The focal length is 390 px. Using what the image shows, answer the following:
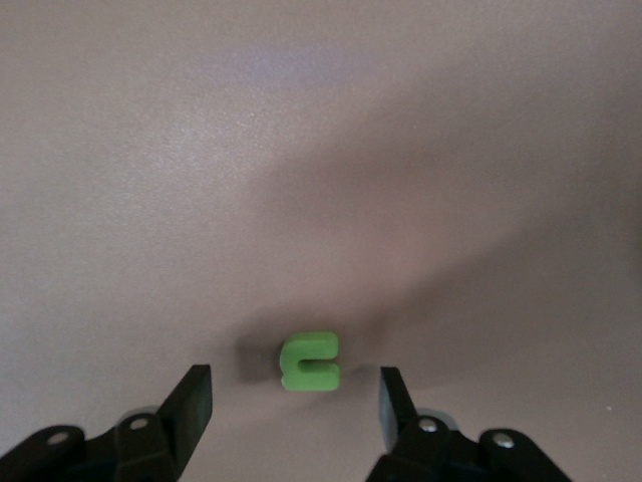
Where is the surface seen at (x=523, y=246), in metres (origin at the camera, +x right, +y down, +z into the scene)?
(0.078, 0.002, 0.150)

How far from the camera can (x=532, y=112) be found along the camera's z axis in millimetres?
139

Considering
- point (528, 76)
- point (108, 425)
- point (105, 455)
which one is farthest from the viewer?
point (108, 425)

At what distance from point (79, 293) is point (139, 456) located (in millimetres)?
98

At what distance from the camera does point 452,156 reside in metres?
0.145

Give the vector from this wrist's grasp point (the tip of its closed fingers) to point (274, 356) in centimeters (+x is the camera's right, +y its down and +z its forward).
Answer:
(-1.1, -1.0, 0.5)

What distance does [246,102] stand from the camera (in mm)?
146

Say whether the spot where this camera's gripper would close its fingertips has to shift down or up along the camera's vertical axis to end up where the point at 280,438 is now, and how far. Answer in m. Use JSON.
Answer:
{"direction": "down", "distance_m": 0.030}

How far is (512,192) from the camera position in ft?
0.480

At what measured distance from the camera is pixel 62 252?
16.5cm

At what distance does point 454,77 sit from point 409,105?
1.8 centimetres

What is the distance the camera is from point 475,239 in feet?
0.496

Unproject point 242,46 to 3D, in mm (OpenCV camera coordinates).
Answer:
(-30, -72, 142)

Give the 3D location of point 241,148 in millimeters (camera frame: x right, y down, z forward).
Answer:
(-32, -36, 150)

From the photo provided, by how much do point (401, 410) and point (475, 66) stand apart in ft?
0.394

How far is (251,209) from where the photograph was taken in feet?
0.508

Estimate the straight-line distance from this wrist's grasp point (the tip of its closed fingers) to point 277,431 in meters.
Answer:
0.031

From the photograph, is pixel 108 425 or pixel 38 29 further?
pixel 108 425

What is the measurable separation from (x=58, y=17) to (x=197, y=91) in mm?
58

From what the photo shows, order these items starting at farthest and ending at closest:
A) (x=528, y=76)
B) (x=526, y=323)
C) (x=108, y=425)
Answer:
1. (x=108, y=425)
2. (x=526, y=323)
3. (x=528, y=76)

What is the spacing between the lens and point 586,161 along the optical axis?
14.2cm

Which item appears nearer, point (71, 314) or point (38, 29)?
point (38, 29)

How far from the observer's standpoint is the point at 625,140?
0.139 m

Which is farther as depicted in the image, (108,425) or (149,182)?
(108,425)

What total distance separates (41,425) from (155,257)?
108mm

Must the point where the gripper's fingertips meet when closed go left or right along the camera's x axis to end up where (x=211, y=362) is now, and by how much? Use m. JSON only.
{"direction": "left", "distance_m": 0.039}

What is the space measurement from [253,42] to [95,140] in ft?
0.242
